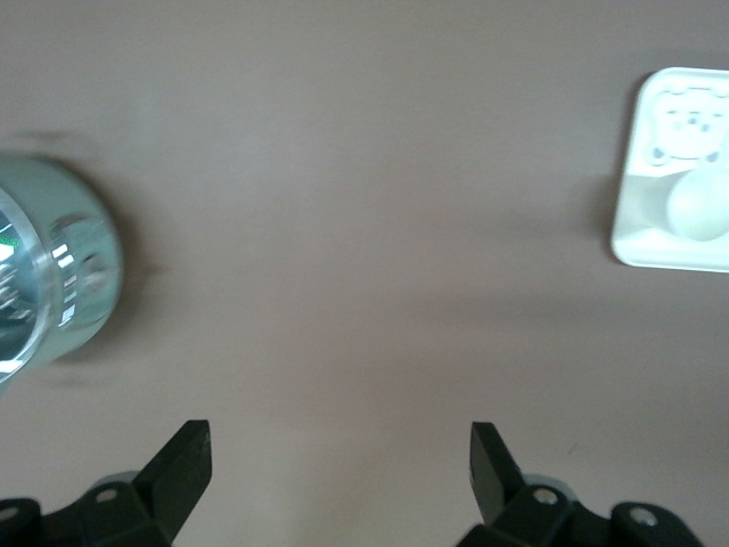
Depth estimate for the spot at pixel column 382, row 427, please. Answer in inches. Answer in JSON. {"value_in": 23.1}
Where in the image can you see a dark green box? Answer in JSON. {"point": null}
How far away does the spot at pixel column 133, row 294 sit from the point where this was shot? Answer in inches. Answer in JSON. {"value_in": 21.9}
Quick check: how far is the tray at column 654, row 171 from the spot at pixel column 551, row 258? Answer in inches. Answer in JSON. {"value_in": 5.9}
